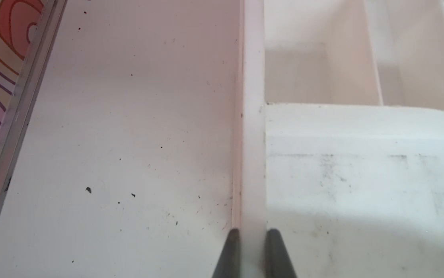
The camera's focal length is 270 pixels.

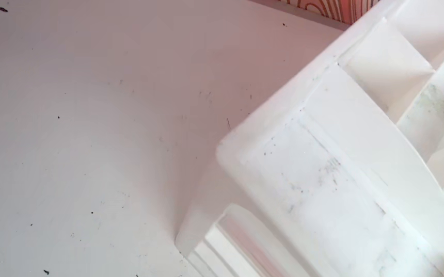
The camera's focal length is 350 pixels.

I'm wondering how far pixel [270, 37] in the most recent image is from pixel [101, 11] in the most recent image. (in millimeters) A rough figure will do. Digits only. 231
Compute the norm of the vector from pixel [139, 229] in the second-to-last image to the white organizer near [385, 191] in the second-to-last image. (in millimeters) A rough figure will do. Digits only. 284
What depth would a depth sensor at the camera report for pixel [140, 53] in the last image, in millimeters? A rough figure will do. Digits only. 478
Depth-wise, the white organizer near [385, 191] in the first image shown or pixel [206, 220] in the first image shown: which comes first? white organizer near [385, 191] in the first image shown
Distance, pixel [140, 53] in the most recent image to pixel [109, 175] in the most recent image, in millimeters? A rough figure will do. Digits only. 157
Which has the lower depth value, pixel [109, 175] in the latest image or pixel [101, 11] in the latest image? pixel [109, 175] in the latest image
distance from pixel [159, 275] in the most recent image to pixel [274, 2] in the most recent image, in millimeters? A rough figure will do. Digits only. 432
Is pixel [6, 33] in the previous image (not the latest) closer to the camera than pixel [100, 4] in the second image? yes
